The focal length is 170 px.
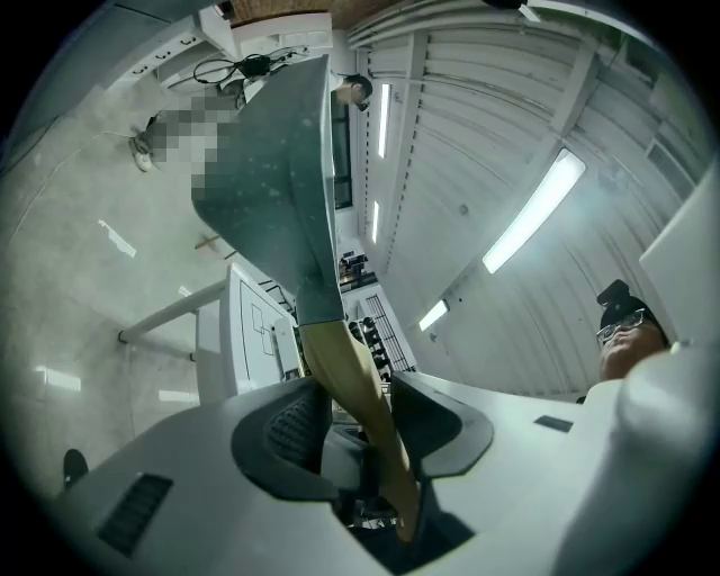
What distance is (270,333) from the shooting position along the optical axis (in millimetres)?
552

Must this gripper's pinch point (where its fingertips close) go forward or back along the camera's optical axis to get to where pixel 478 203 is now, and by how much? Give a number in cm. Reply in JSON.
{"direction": "forward", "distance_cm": 152.8}

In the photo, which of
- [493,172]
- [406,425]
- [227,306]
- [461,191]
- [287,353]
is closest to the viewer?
[406,425]

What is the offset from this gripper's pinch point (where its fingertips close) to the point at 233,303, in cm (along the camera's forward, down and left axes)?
(29.7, -1.3, 35.9)

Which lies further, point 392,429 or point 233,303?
point 233,303

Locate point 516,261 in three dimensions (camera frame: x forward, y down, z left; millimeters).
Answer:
(1489, -303, -1753)

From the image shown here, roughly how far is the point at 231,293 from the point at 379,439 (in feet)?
1.640

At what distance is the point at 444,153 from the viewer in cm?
166.3

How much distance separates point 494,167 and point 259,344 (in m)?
2.299

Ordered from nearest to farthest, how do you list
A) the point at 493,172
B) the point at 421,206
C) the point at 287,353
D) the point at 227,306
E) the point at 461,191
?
the point at 227,306, the point at 287,353, the point at 493,172, the point at 461,191, the point at 421,206

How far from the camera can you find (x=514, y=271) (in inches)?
61.86

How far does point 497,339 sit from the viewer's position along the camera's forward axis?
2.190m

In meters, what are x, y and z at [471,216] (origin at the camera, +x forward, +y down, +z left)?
(1.834, -0.915, -1.418)

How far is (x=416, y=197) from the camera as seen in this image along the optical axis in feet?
8.679

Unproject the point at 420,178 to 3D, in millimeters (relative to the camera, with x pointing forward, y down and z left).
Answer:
(2315, -1737, -944)

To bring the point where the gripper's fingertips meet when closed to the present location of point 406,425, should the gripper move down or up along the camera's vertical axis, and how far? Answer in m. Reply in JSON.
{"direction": "down", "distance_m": 0.028}

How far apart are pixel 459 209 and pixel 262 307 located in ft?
8.055

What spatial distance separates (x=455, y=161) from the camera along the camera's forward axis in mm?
1606

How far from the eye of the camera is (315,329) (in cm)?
9.5

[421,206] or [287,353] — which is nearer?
[287,353]

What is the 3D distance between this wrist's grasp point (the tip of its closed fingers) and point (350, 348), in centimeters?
2.8

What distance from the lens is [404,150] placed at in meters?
2.228

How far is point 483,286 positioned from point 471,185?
4.573 feet

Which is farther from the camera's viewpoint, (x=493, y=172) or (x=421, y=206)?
(x=421, y=206)

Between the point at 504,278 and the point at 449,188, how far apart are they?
4.504ft

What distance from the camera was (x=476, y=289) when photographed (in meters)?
2.307
